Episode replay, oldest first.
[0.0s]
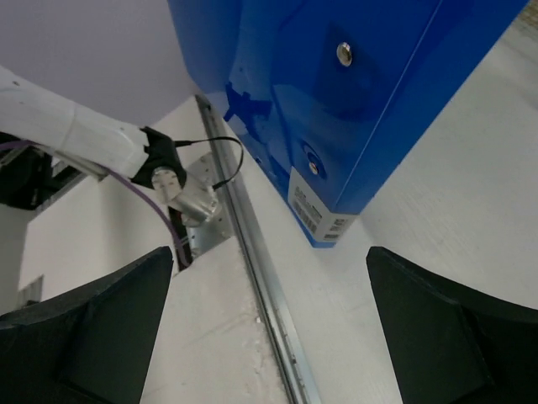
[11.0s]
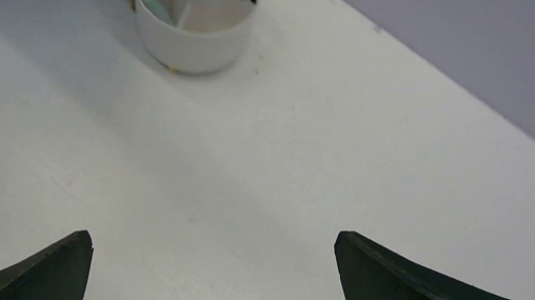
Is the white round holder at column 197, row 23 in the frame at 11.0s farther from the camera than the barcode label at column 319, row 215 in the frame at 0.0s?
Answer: Yep
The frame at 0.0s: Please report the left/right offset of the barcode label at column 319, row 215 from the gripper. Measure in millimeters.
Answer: 36 right
